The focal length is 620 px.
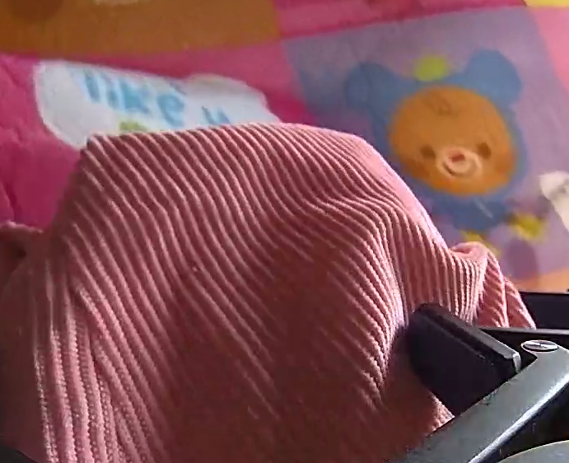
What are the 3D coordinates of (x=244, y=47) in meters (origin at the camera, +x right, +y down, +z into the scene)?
(-0.025, -0.117, 0.381)

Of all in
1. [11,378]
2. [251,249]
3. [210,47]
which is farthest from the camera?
[210,47]

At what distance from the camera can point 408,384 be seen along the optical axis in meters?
0.134

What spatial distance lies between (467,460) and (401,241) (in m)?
0.079

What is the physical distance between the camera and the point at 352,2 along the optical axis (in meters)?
0.400

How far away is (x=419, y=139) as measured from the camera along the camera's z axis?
14.90 inches

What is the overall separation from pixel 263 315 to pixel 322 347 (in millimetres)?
14

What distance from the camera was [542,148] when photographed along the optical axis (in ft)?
1.258

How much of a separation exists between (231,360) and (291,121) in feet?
0.808

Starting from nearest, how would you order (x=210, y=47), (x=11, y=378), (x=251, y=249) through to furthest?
1. (x=11, y=378)
2. (x=251, y=249)
3. (x=210, y=47)

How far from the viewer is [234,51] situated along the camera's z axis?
37.8cm

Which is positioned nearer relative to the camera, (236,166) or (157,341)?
(157,341)

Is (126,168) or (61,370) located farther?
(126,168)

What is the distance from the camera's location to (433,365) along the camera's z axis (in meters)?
0.129

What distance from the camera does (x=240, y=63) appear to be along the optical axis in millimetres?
375

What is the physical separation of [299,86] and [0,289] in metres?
0.255

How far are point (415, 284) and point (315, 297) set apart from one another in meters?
0.031

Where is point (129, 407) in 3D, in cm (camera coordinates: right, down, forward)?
(-3.0, 3.6, 11.8)

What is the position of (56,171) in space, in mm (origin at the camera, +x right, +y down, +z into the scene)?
(-82, -21, 212)

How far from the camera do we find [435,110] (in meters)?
0.386

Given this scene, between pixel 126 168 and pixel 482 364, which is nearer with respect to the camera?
pixel 482 364

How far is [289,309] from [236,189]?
3.2 centimetres

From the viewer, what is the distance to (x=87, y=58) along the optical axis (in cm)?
34.5
